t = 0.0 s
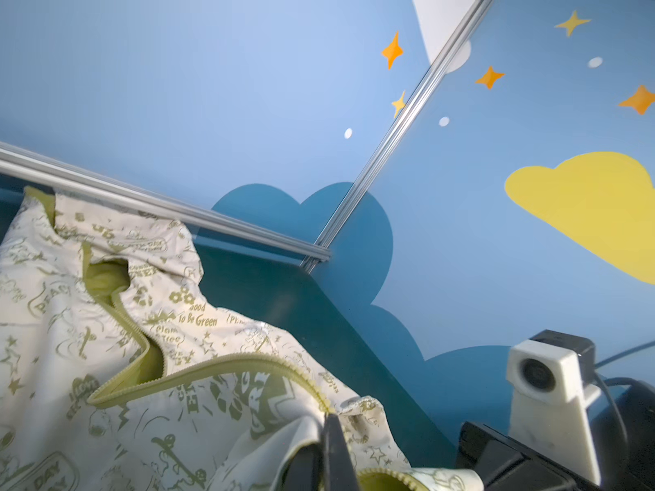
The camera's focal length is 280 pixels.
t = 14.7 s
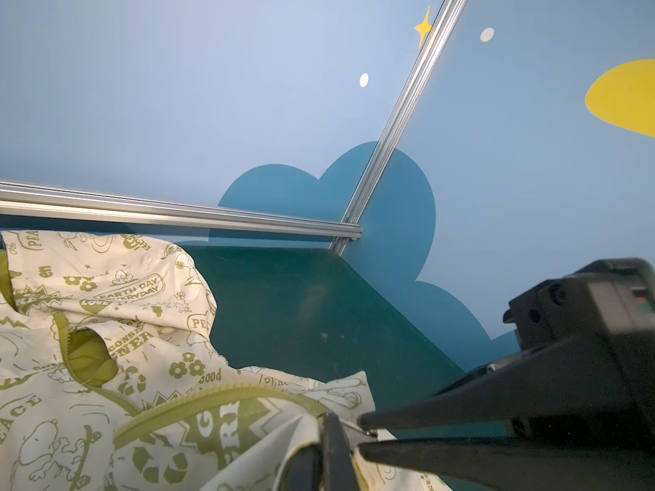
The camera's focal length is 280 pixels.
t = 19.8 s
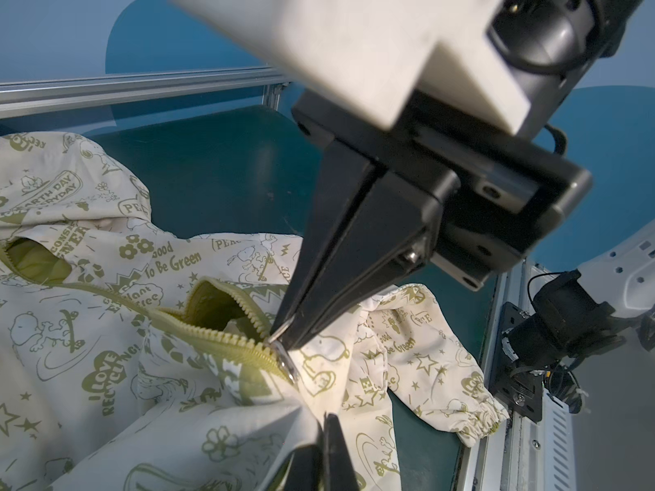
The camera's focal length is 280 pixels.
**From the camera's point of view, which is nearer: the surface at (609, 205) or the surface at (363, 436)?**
The surface at (363, 436)

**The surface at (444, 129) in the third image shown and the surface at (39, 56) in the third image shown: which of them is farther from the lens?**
The surface at (39, 56) in the third image shown

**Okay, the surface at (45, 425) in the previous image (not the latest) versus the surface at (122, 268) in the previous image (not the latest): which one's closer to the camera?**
The surface at (45, 425) in the previous image (not the latest)

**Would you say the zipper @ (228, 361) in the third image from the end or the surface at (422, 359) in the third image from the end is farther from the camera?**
The surface at (422, 359) in the third image from the end

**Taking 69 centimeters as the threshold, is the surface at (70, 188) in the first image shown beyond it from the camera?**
Nope

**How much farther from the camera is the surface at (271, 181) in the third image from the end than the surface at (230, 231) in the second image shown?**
10.4 centimeters

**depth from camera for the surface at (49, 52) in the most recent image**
40.0 centimeters

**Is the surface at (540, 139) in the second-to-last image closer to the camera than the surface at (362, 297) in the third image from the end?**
Yep

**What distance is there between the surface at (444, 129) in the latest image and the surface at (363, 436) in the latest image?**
27.3 centimeters

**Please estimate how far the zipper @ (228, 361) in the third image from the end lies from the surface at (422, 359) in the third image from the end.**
72.0 centimeters

